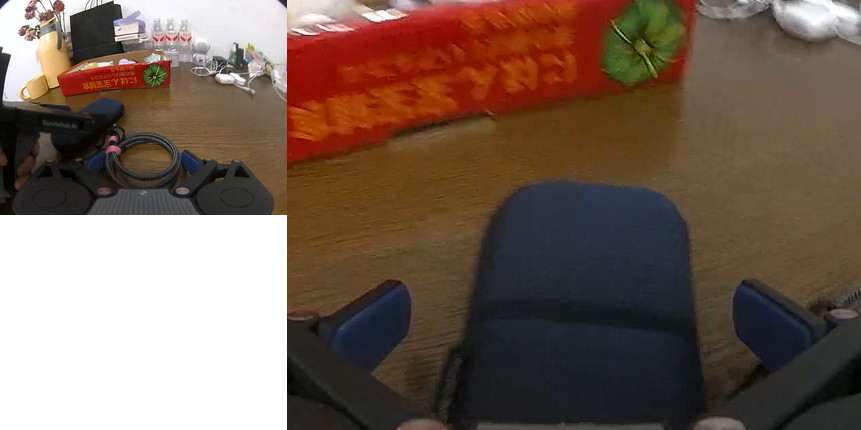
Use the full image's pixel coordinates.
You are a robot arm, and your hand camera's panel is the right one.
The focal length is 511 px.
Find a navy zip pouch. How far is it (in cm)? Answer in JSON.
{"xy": [583, 291], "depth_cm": 14.5}
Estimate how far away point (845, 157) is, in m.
0.259
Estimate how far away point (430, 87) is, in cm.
24.4
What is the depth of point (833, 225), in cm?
21.2
